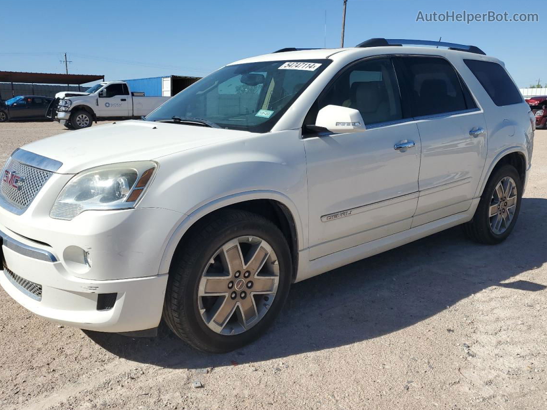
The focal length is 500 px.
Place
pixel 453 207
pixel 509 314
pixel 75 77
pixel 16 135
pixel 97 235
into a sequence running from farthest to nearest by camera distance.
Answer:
pixel 75 77 → pixel 16 135 → pixel 453 207 → pixel 509 314 → pixel 97 235

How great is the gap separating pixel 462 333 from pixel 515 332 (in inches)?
13.9

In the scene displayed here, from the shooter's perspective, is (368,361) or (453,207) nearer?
(368,361)

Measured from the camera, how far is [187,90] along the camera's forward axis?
4.38 metres

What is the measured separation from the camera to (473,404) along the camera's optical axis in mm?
2582

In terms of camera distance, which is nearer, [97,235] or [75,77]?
[97,235]

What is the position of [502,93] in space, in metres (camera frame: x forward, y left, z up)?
(5.00, -2.28, 1.10)

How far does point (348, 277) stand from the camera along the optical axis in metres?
4.24

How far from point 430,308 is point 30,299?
2.69m

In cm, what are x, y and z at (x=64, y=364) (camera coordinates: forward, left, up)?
(288, 122, -93)

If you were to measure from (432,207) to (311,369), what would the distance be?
1944 mm

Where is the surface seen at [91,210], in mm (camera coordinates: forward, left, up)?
(2537, 933, -31)

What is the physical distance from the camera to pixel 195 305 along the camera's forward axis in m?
2.80

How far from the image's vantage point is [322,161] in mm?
3273

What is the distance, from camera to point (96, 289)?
2555 mm

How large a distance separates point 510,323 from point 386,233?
105 centimetres

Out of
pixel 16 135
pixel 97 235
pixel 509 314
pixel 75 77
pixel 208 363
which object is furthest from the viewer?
pixel 75 77

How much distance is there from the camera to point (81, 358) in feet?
9.69

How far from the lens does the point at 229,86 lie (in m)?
3.96

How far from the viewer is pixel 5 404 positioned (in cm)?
252

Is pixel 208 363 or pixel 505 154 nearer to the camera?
pixel 208 363

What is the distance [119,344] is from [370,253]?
1909mm

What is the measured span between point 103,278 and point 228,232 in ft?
2.34
